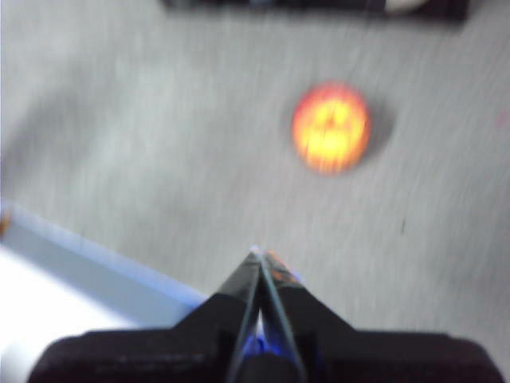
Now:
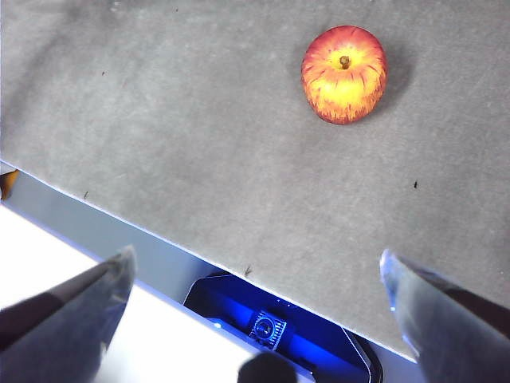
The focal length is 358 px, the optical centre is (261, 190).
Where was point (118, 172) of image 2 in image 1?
[115, 217]
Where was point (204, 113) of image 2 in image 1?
[201, 160]
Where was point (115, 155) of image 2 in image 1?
[113, 200]
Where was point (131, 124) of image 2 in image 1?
[130, 171]
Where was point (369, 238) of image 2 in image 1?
[361, 280]
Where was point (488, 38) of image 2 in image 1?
[461, 93]
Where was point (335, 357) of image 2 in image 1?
out of view
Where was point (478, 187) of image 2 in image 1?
[461, 229]
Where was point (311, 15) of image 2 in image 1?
[300, 73]
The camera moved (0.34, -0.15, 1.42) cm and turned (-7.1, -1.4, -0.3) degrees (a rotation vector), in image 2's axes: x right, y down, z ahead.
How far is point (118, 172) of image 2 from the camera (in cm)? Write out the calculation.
In image 1: (115, 217)
Lens distortion: small
Corrected for the turn = (115, 217) rotated by (7.1, 1.4, 0.3) degrees = (125, 172)
Disparity in x = 125 − 118 = 7 px, too small to triangulate
Depth by eye ≈ 41.0 cm
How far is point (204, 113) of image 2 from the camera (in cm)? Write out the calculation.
In image 1: (201, 160)
Lens distortion: small
Corrected for the turn = (201, 160) rotated by (7.1, 1.4, 0.3) degrees = (209, 115)
Disparity in x = 209 − 204 = 5 px, too small to triangulate
Depth by eye ≈ 39.2 cm
